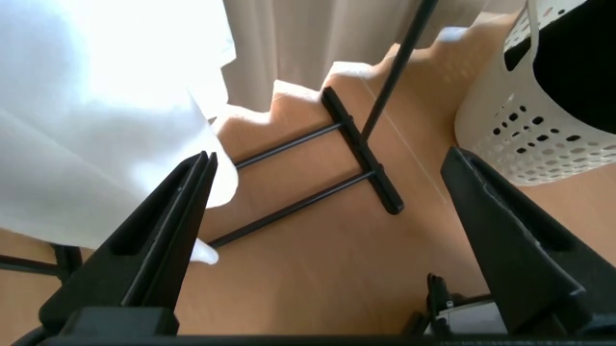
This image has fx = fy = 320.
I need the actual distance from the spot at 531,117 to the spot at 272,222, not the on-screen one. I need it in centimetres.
59.8 cm
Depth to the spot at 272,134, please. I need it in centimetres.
88.6 cm
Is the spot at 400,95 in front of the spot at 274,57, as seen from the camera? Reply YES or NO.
NO
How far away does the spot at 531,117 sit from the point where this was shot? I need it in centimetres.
60.6 cm
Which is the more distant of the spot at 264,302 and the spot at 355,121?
the spot at 355,121
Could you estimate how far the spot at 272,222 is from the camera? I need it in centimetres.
78.5 cm
